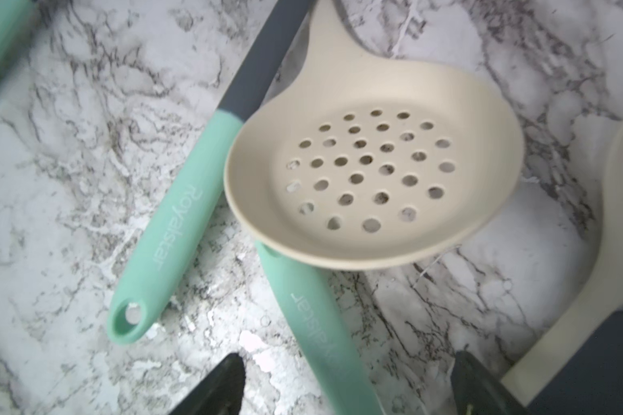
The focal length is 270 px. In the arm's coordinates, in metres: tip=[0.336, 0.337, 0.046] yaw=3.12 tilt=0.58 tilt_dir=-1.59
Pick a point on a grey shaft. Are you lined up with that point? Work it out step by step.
Grey shaft: at (242, 100)
Going straight down, the gripper lands at: (351, 360)
Offset right in the picture ≈ -0.047 m
Offset up in the picture ≈ 0.099 m
Picture right, in the arm's axes = (cos(yaw), sin(yaw)) = (cos(3.12), sin(3.12)) = (-1.000, 0.022)
Picture up, in the arm's axes = (-sin(yaw), cos(yaw)) = (-0.022, -1.000)
Move = offset right × picture right + offset up × picture up = -0.047 × (-1.000, 0.022) + 0.099 × (-0.022, -1.000) = (0.045, -0.100) m
Target = tip + move = (0.336, 0.337) + (0.045, -0.100) = (0.381, 0.237) m
Distance to move = √(0.045² + (-0.100)²) = 0.110 m
Lined up (within 0.02 m)? 0.110 ≥ 0.02, so no
